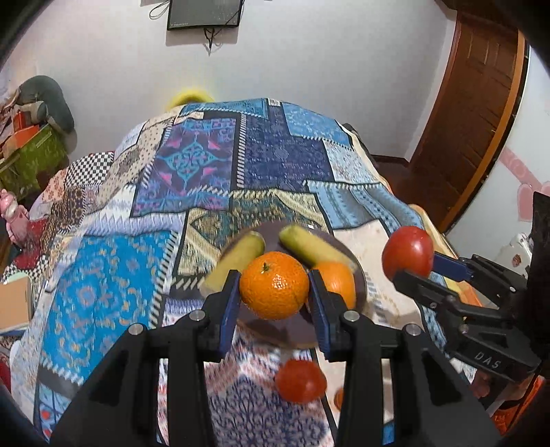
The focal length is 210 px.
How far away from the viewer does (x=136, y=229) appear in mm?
308

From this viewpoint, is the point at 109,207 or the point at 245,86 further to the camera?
the point at 245,86

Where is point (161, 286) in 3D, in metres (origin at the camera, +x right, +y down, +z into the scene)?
(-0.143, 0.080, 0.228)

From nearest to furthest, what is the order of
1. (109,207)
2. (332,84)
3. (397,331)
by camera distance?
(397,331) < (109,207) < (332,84)

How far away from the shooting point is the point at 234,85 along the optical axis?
3.588ft

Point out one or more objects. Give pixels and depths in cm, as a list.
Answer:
- dark round plate (299, 331): 20.8 cm
- mandarin (274, 290): 9.7 cm
- patchwork cloth (113, 285): 21.4 cm
- loose tomato (300, 380): 14.4 cm
- orange (339, 281): 20.2 cm

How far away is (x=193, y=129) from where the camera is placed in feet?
1.483

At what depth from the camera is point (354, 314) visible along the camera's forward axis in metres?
0.077

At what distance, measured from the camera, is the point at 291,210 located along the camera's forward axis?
372 mm

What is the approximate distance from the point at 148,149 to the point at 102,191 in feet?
0.592

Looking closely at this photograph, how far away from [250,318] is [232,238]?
0.117 m

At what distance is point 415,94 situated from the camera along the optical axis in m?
1.414

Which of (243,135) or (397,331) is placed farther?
(243,135)

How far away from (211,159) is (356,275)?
34.9 centimetres

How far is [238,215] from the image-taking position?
35.3cm

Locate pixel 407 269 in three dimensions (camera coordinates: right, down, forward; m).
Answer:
(0.095, 0.034, 0.129)

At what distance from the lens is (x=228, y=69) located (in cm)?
100.2

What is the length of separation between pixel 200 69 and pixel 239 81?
0.844ft
